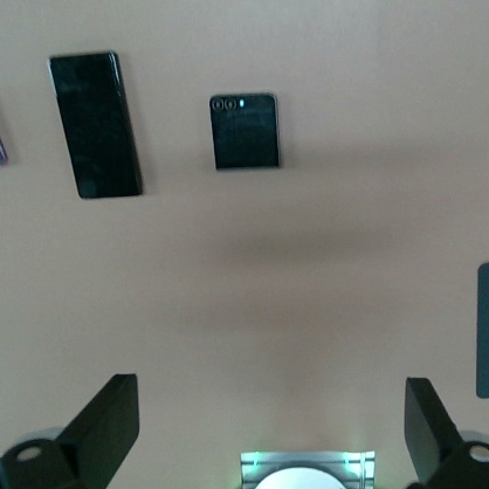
Is the pixel column number of the phone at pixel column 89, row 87 higher than that of the image's centre column?

No.

Which side edge, left or right, could the phone reach with the shorter sideways trip?

Left.

